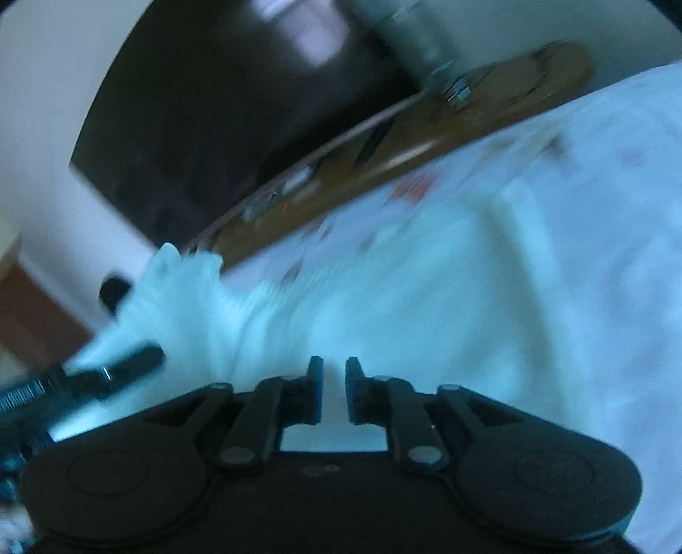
Find the depth of the surface at column 535, row 59. Measure in cm. 55.4 cm.
Let me know the depth of the surface at column 435, row 254. Measure in cm. 21.9 cm.
how far away is the surface at column 170, row 219 from the surface at column 545, row 349
Measure in cm. 125.2 cm.
From where this photo was taken, how far away is the surface at column 243, row 41? Measure in cm. 58.9 cm.
Range to the surface at column 545, row 349? Measure in cm. 12.4 cm.
